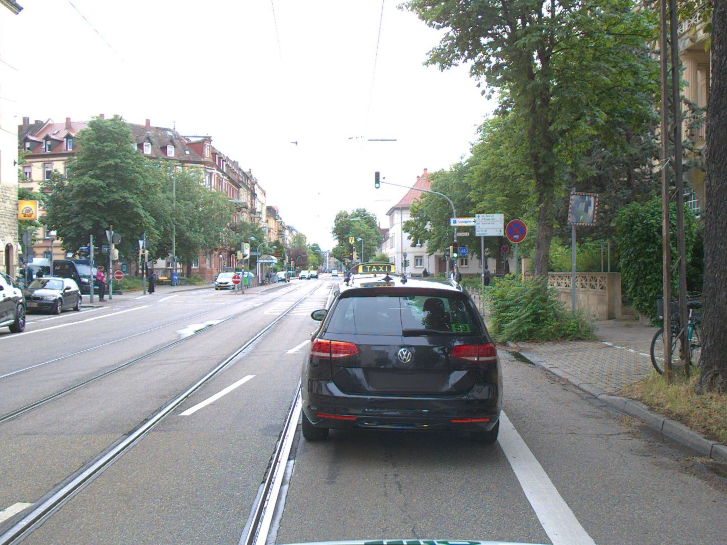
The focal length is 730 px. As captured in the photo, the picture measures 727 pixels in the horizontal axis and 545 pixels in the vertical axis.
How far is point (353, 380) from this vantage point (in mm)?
5796

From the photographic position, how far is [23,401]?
911cm

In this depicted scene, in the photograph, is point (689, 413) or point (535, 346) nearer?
point (689, 413)

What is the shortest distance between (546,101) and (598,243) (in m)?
11.3

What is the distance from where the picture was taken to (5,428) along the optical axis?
7.44 meters

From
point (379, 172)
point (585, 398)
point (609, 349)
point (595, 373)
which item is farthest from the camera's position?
point (379, 172)

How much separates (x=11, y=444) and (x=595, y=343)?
12.4 m

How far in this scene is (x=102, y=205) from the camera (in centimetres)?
5654

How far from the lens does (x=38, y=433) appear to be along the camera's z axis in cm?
713

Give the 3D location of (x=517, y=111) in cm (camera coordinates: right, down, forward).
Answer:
(372, -371, 1761)

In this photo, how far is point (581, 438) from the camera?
23.3ft

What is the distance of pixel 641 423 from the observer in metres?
8.01

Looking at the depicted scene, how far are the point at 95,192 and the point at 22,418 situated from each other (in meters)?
54.2

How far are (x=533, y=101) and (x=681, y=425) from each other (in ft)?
36.1

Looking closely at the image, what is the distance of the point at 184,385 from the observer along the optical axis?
400 inches

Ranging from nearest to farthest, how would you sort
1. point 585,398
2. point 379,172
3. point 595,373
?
1. point 585,398
2. point 595,373
3. point 379,172

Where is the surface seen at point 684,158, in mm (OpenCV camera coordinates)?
(4110, -1392, 9295)

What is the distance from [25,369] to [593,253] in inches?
789

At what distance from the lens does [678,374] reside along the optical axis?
8633 mm

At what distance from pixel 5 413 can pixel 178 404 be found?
1.84 m

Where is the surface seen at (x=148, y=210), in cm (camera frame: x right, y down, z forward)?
(-1861, -509, 6399)

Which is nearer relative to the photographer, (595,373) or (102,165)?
(595,373)

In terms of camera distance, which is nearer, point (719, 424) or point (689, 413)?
point (719, 424)
